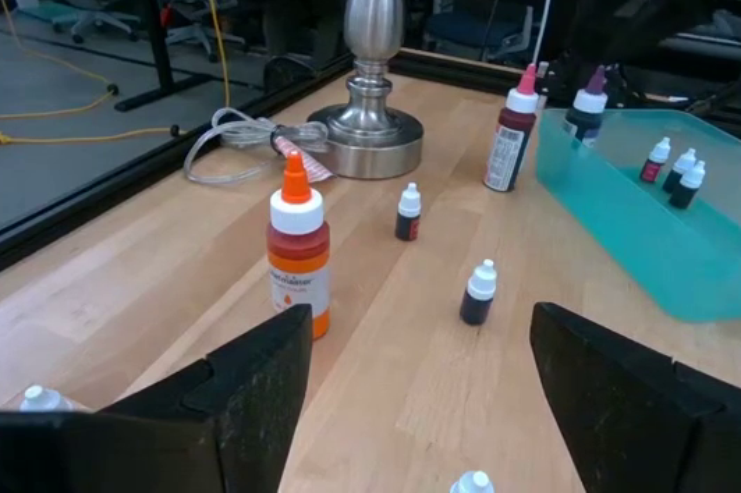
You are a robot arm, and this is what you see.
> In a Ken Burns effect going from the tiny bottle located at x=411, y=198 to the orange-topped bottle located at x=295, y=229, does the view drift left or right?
left
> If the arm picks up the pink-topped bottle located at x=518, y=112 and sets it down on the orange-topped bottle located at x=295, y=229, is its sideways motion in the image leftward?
yes
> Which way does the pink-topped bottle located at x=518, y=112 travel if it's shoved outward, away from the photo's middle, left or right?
right
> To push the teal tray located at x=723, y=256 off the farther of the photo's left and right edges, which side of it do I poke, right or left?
right
